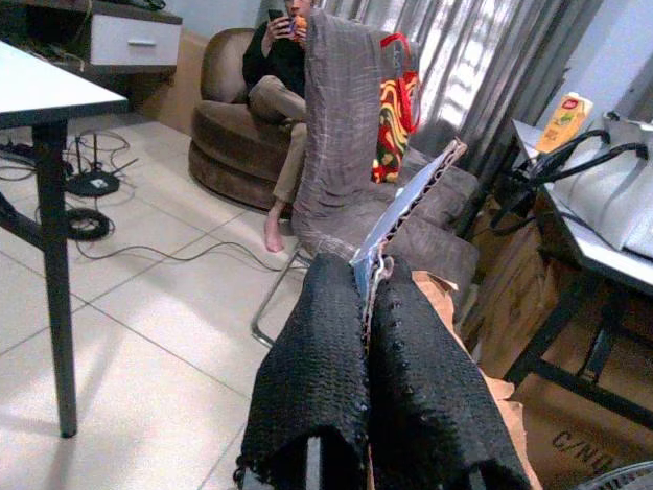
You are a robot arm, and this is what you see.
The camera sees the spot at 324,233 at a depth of 1.006 m.
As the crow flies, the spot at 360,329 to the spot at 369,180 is 1.230 m.
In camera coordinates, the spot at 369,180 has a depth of 1.272 m.
